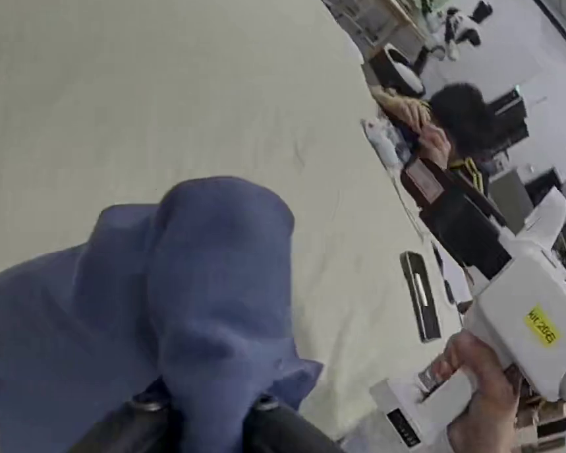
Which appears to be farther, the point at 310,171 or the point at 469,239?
the point at 310,171

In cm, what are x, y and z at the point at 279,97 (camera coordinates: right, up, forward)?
(-0.1, 20.6, 58.4)

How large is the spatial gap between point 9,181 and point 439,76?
4869 millimetres

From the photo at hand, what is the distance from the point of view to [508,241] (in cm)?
25.1

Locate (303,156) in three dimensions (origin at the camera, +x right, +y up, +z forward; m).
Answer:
(0.032, 0.103, 0.555)

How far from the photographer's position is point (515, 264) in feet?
0.80

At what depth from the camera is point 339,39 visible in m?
1.11

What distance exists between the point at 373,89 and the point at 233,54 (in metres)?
0.68

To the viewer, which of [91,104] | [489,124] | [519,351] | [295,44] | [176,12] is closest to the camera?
[519,351]

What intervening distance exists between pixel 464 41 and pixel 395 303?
13.095ft

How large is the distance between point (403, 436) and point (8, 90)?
1.505 feet

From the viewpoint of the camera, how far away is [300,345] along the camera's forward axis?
1.271 feet

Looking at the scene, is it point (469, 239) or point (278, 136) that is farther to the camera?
point (278, 136)

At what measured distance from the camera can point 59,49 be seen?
0.30 meters

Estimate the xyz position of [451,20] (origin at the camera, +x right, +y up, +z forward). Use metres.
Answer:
(1.881, 2.100, 3.396)

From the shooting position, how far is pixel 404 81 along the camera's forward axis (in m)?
3.83

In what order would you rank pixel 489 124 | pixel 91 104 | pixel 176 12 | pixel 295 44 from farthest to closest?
pixel 489 124
pixel 295 44
pixel 176 12
pixel 91 104

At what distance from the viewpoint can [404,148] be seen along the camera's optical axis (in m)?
0.93

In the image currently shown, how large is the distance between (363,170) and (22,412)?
0.66 meters

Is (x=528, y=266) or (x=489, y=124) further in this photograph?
(x=489, y=124)

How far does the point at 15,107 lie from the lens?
243 millimetres

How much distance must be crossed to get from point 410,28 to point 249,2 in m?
2.12

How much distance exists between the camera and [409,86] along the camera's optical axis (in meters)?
3.87
